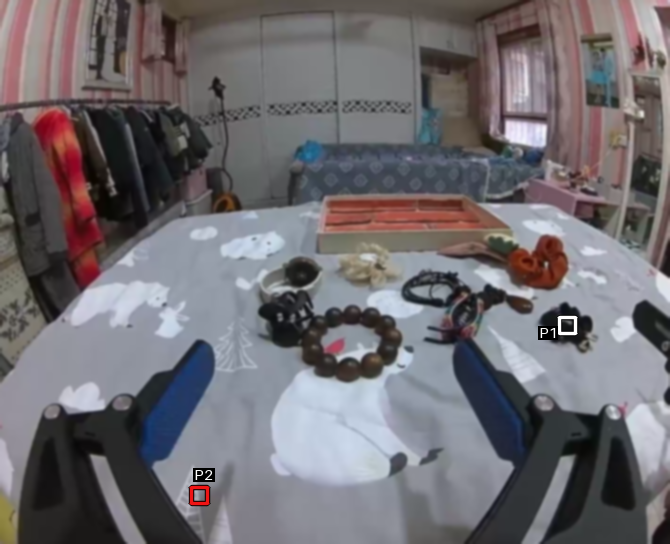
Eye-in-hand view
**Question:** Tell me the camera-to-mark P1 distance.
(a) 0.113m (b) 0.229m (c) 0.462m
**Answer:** b

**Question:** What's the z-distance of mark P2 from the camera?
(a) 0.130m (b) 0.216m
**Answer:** a

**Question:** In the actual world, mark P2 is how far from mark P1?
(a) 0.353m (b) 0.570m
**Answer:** a

